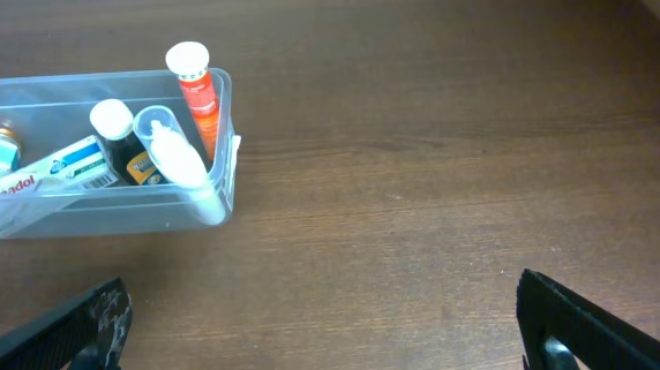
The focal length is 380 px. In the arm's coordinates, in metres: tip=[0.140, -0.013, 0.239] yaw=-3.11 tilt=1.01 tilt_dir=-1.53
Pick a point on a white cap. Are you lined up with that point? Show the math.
White cap: pixel (110, 112)
Going straight down, the gripper lands: below the image
Error right in the image ≈ -0.170 m
Error up in the image ≈ 0.182 m
Image right, in the arm's axes = (cos(yaw), sin(yaw)) = (cos(-3.11), sin(-3.11)) = (-1.000, -0.032)
Image up, in the arm's axes = (-sin(yaw), cos(yaw)) = (0.032, -1.000)
Move = error right × image right + error up × image up = -0.170 × (-1.000, -0.032) + 0.182 × (0.032, -1.000) = (0.176, -0.177) m
Goal = tip + move = (0.140, -0.013) + (0.176, -0.177) = (0.316, -0.190) m
Distance to move = √(0.176² + (-0.177)²) = 0.250 m
Lined up (within 0.02 m)? 0.250 ≥ 0.02, so no
